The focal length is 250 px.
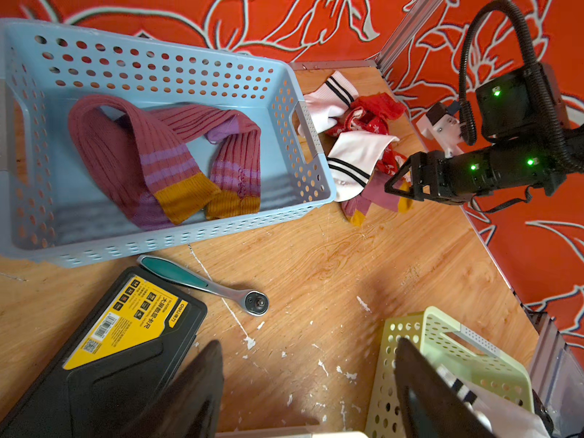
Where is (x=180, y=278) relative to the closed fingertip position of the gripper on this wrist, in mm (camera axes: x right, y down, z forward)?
(-126, 12, 180)

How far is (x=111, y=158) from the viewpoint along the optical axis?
0.275 m

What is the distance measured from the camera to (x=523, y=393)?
1.083 ft

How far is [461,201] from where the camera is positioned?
0.327 metres

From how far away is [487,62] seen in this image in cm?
49.8

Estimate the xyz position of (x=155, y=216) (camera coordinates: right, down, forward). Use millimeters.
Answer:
(-149, -2, 280)

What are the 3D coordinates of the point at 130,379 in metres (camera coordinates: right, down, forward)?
(-0.138, 0.129, 0.224)

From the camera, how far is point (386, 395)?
0.300 m

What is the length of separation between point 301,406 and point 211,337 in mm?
129

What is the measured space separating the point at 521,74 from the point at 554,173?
0.331ft

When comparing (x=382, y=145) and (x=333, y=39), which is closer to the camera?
(x=382, y=145)

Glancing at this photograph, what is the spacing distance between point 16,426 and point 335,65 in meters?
0.683

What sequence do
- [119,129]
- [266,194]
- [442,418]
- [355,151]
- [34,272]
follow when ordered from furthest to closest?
[355,151]
[266,194]
[119,129]
[34,272]
[442,418]

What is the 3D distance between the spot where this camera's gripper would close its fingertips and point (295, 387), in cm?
24.2

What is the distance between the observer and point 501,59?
47.8cm

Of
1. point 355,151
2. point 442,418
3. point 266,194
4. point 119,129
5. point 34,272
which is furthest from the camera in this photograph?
point 355,151

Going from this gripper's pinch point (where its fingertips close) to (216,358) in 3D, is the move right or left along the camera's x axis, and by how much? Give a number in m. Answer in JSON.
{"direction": "left", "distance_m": 0.033}

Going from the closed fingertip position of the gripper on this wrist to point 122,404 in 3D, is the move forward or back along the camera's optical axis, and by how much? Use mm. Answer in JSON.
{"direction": "forward", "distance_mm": 121}

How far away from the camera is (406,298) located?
40.4cm

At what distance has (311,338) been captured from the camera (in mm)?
321

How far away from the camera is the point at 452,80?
56.1 cm

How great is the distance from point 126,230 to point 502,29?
73.7 centimetres

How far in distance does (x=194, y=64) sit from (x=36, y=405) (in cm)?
33.8

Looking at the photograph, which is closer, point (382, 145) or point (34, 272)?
point (34, 272)

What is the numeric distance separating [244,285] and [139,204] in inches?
5.72

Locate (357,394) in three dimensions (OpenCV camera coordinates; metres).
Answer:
(0.087, 0.214, 0.320)

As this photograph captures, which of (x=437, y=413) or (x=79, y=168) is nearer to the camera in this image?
(x=437, y=413)
